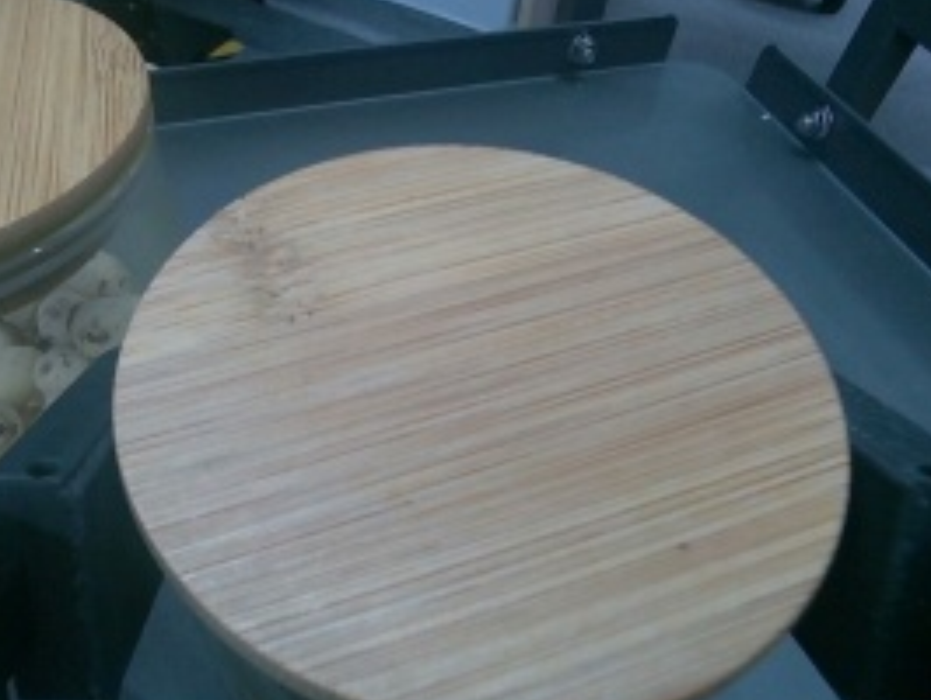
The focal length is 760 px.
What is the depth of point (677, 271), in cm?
6.9
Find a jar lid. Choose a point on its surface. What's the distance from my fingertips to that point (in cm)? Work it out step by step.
Where the fingertips would meet: pixel (437, 374), depth: about 11.2 cm
Jar lid: pixel (484, 432), depth: about 5.8 cm
Ahead = object depth - fingertip depth = 5.8 - 11.2 = -5.4 cm
Right of the fingertips: about -0.1 cm
Down from the fingertips: about 0.1 cm
Distance = sqrt(ahead^2 + right^2 + down^2) = sqrt((-5.4)^2 + (-0.1)^2 + 0.1^2) = 5.4 cm
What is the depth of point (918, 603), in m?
0.065
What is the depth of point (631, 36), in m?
0.245
